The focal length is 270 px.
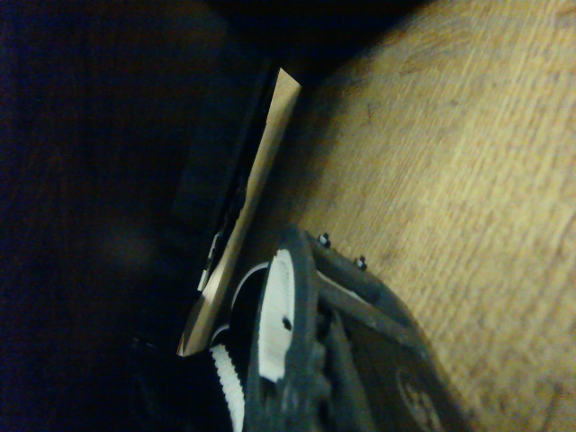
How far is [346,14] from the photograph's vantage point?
0.15 meters

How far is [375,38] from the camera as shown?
14.8 centimetres

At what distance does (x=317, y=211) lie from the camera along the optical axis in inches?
5.41

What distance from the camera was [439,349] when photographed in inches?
2.23

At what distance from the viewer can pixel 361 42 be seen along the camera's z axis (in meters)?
0.17

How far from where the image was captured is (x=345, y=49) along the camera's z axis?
7.14 inches
